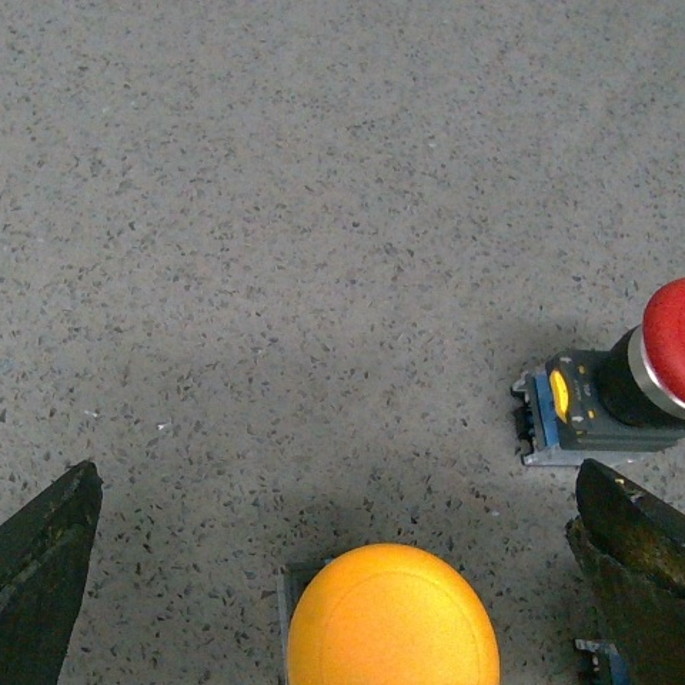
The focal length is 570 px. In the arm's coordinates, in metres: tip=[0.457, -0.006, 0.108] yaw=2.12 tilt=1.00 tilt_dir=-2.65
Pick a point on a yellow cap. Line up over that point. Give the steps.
Yellow cap: pixel (393, 621)
Spot straight below the gripper: (278, 543)
Offset right in the image ≈ 0.011 m
Offset up in the image ≈ -0.024 m
Image right, in the arm's axes = (cos(yaw), sin(yaw)) = (cos(2.12), sin(2.12)) = (-0.522, 0.853)
Image up, in the arm's axes = (-sin(yaw), cos(yaw)) = (-0.853, -0.522)
Move = offset right · image right + offset up · image up = 0.011 · (-0.522, 0.853) + (-0.024) · (-0.853, -0.522) = (0.015, 0.022) m
Target = tip + move = (0.457, -0.006) + (0.015, 0.022) = (0.472, 0.016) m
Length of the move = √(0.015² + 0.022²) = 0.027 m
Lined up already (within 0.02 m)? 0.027 ≥ 0.02, so no
